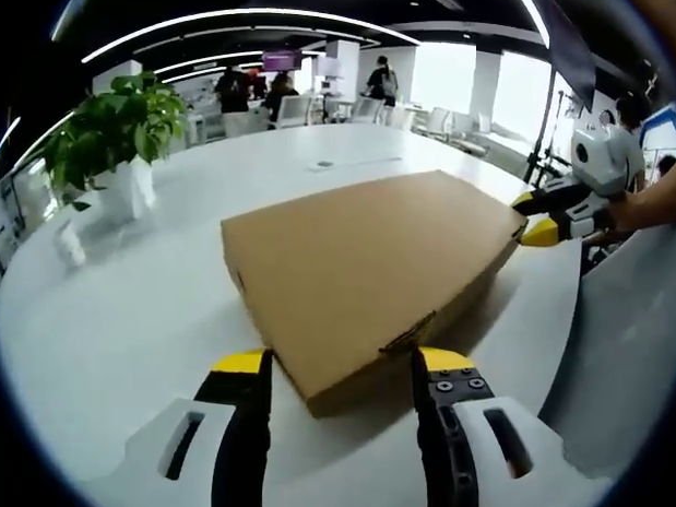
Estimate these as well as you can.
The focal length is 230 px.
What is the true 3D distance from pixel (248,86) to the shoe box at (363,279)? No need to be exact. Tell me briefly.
Around 301 cm, point to point.
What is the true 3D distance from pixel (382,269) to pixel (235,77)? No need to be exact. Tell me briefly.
Around 293 cm, point to point.
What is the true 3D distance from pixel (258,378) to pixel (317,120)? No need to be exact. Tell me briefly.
Around 441 cm, point to point.
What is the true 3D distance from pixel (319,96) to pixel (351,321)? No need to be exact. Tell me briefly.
Around 413 cm, point to point.
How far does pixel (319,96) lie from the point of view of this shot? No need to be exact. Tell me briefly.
324 cm, roughly.
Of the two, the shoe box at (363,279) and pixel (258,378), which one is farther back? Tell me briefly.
The farther one is the shoe box at (363,279).
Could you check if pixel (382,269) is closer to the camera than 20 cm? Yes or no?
Yes.
